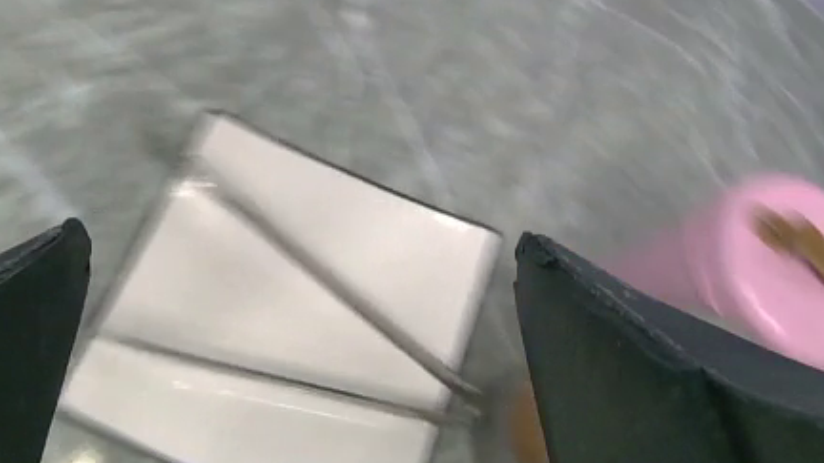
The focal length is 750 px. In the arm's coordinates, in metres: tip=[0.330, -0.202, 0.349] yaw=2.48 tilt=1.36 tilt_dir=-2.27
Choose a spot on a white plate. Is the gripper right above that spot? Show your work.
White plate: pixel (206, 290)
Where the gripper would land: (215, 434)
Gap right in the image ≈ -0.012 m
Gap up in the image ≈ 0.086 m
Image right, in the arm's axes = (cos(yaw), sin(yaw)) = (cos(2.48), sin(2.48)) = (-0.789, 0.614)
Image up, in the arm's axes = (-sin(yaw), cos(yaw)) = (-0.614, -0.789)
Move = gap right * image right + gap up * image up = -0.012 * (-0.789, 0.614) + 0.086 * (-0.614, -0.789) = (-0.043, -0.075) m
Target = tip + move = (0.330, -0.202) + (-0.043, -0.075) = (0.287, -0.277) m
Distance to move = sqrt((-0.043)^2 + (-0.075)^2) = 0.086 m
Lined up (within 0.02 m)? 0.086 >= 0.02, so no
